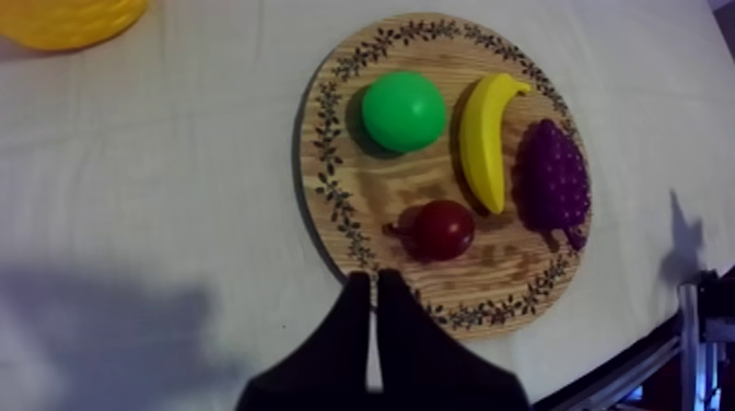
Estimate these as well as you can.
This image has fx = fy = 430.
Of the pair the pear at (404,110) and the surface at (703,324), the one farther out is the surface at (703,324).
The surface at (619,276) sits 449 millimeters from the camera.
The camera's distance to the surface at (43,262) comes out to 264 millimeters.
